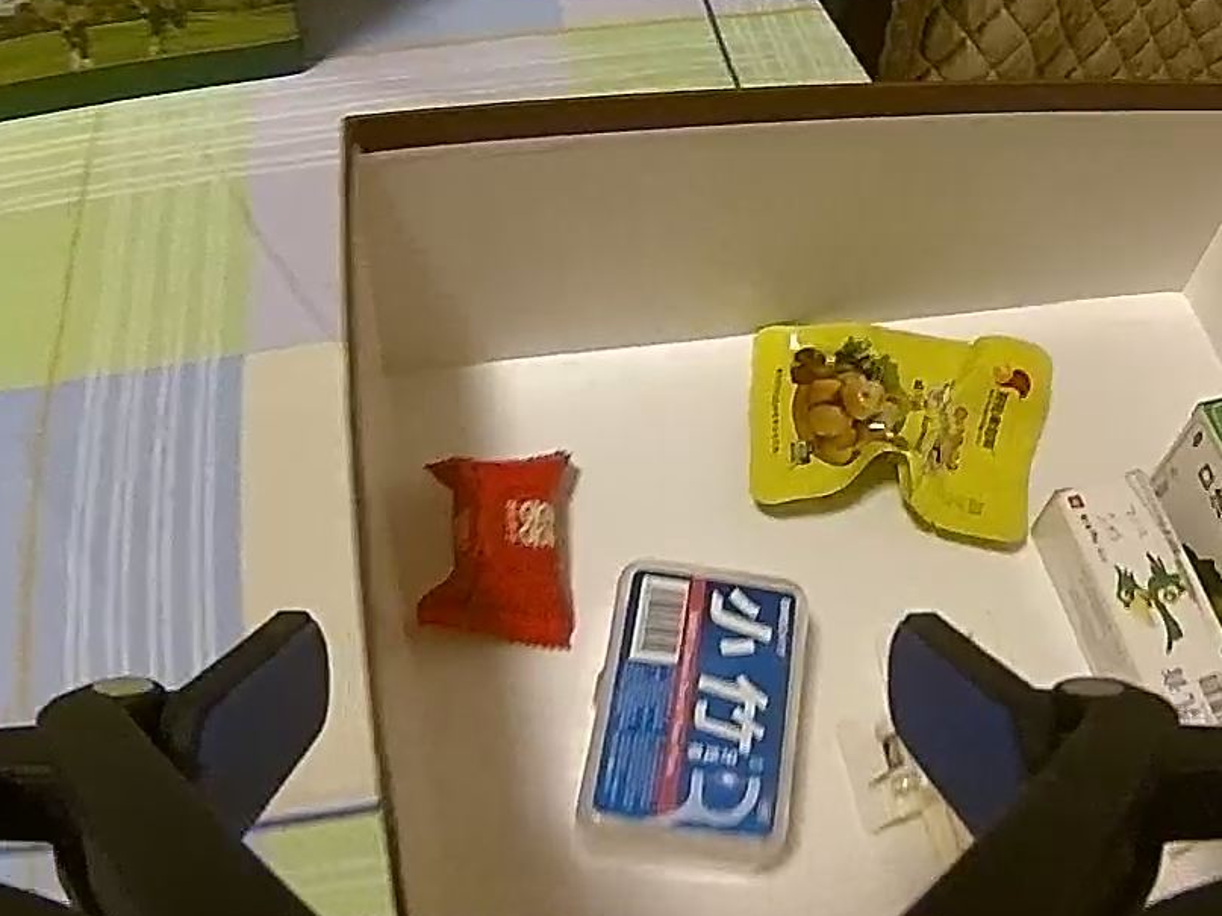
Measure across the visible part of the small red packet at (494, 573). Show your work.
Actual span ≈ 5.4 cm
Endpoints: (494, 461), (494, 636)
Span in pixels = 636 - 461 = 175 px
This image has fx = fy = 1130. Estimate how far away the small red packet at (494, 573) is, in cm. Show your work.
Distance from the camera = focal length · actual span / span in pixels = 1130 · 5.4 / 175 = 34.9 cm
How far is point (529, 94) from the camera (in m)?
0.50
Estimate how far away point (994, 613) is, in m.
0.35
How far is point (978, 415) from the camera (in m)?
0.39
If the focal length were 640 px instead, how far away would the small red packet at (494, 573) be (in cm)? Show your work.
Distance from the camera = focal length · actual span / span in pixels = 640 · 5.4 / 175 = 19.7 cm
